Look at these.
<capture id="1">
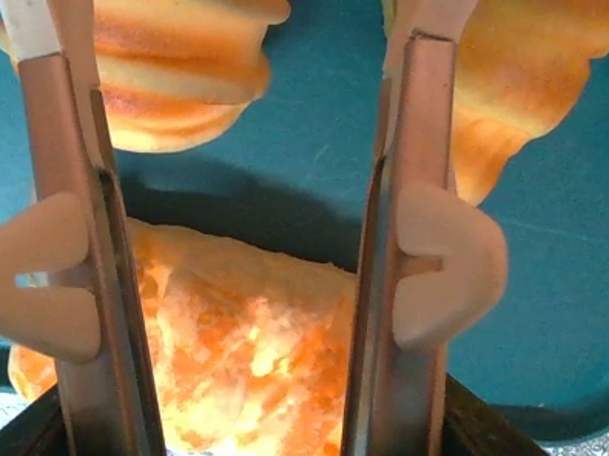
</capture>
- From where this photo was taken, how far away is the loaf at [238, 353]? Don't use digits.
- Fifteen centimetres
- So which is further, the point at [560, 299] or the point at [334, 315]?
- The point at [560, 299]
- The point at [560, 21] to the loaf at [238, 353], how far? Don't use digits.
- Eleven centimetres
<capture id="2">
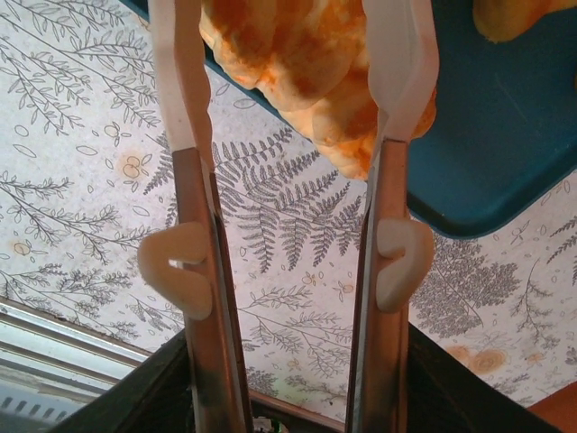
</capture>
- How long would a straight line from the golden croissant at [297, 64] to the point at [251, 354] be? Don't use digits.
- Twenty-four centimetres
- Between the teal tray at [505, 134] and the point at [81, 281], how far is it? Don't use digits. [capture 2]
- Twenty-nine centimetres
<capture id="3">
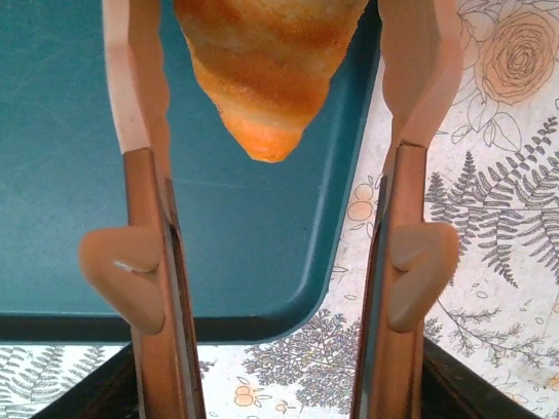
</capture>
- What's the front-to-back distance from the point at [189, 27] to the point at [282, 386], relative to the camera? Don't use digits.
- Twelve centimetres
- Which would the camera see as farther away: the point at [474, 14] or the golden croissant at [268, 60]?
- The point at [474, 14]
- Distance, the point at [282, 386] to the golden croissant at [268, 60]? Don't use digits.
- Nineteen centimetres
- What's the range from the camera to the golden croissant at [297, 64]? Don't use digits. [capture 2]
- Thirteen centimetres
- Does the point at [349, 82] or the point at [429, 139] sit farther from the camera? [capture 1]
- The point at [349, 82]
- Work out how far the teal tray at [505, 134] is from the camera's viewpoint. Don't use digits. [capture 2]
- Twenty centimetres
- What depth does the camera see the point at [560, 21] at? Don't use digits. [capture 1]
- Fourteen centimetres
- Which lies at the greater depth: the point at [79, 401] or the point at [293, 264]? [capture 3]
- The point at [293, 264]
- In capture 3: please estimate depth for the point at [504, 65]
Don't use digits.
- Eighteen centimetres
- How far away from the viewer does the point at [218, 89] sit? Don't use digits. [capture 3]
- Thirteen centimetres
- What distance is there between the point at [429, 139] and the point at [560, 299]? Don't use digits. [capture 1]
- Seventeen centimetres
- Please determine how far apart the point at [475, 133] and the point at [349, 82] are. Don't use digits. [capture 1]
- Four centimetres
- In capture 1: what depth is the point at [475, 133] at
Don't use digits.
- Sixteen centimetres
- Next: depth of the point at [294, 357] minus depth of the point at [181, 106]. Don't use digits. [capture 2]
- Twenty-three centimetres
